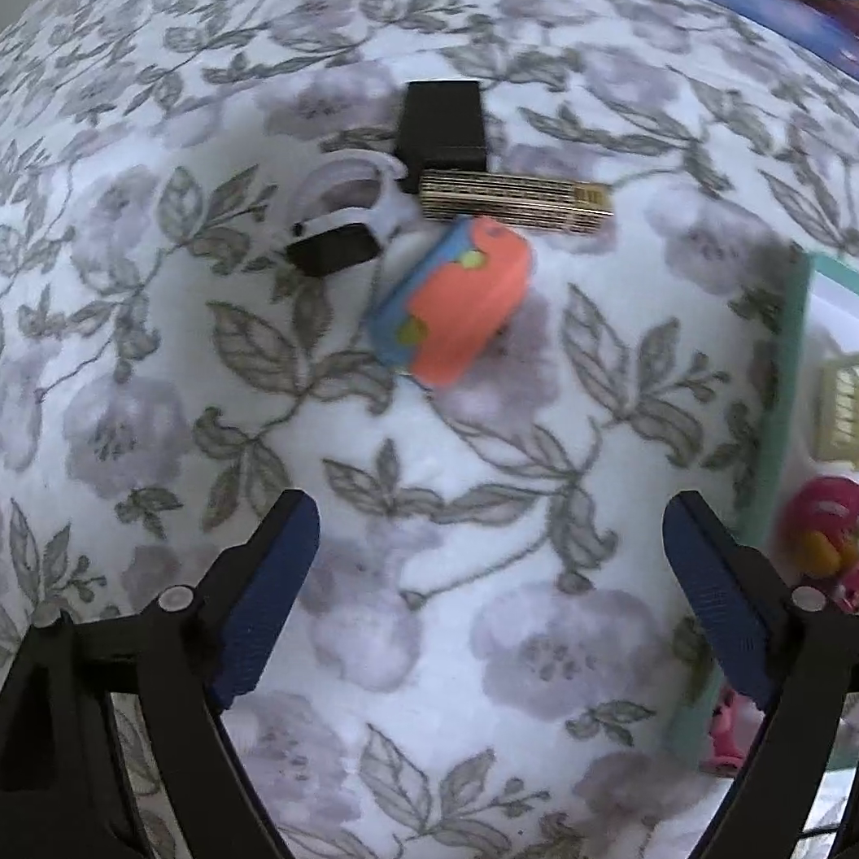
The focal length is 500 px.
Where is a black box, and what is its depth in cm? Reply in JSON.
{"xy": [442, 124], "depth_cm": 19.2}
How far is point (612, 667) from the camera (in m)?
0.160
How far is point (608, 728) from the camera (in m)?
0.152
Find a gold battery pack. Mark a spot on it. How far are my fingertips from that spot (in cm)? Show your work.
Where the fingertips would meet: at (486, 493), depth ≈ 13.1 cm
Gold battery pack: at (532, 202), depth ≈ 19.4 cm
Forward = object depth - fingertip depth = 19.4 - 13.1 = 6.3 cm
Right of the fingertips ≈ 1.8 cm
Down from the fingertips ≈ -10.0 cm
Distance = √(forward² + right² + down²) = √(6.3² + 1.8² + (-10.0)²) = 12.0 cm
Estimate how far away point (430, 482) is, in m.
0.177
